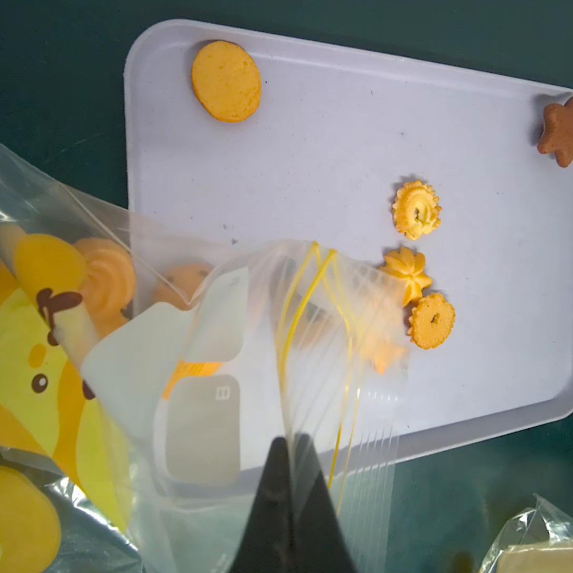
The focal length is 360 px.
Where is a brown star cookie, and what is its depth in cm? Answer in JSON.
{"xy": [567, 132], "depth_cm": 29.2}
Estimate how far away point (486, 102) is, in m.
0.281
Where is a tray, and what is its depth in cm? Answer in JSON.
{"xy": [363, 123], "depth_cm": 24.6}
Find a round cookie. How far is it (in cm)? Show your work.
Position in the image: (226, 72)
Endpoints: (200, 101), (254, 61)
Size in the image = sqrt((254 - 200)^2 + (101 - 61)^2) = 67 px
True size ≈ 4.0 cm
Depth = focal length * true size / size in the image = 360 * 4.0 / 67 = 21.5 cm
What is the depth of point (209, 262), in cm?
20.5
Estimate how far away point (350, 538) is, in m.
0.246
